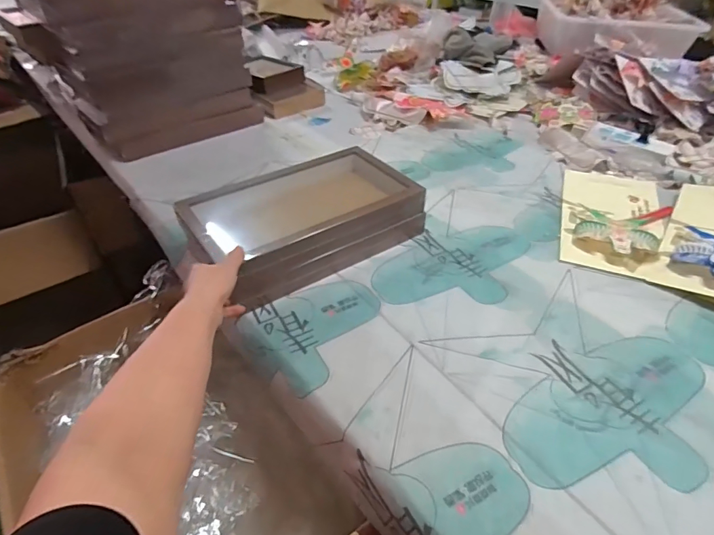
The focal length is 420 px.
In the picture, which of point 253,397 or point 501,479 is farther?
point 253,397

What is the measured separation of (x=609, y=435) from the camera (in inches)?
17.86

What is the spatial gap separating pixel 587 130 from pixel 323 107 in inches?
27.66

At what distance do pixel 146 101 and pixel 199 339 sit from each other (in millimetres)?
770

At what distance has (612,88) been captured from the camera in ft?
3.491

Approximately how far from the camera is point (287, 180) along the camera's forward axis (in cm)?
76.8

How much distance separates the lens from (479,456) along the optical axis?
1.454 feet

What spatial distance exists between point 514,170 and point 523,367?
545 mm

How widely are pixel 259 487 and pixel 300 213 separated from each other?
1.483 ft

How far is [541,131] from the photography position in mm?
1046

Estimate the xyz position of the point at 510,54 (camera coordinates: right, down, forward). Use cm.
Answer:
(53.0, -73.3, 143.3)

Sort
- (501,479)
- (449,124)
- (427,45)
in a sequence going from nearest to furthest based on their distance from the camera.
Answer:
(501,479)
(449,124)
(427,45)

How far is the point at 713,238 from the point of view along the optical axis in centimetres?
66.4

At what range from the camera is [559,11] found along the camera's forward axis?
1472 millimetres

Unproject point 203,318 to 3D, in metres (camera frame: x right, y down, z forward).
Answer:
(-0.161, 0.054, 0.451)

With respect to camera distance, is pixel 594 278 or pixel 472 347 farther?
pixel 594 278

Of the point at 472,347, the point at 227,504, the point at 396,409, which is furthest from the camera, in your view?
the point at 227,504

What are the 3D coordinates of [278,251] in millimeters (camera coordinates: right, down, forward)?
(-110, -23, 598)

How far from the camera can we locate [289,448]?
655mm

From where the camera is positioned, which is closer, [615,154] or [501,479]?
[501,479]

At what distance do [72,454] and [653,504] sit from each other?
50.2cm

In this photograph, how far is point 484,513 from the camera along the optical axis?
0.401m

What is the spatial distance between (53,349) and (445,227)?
0.672 metres
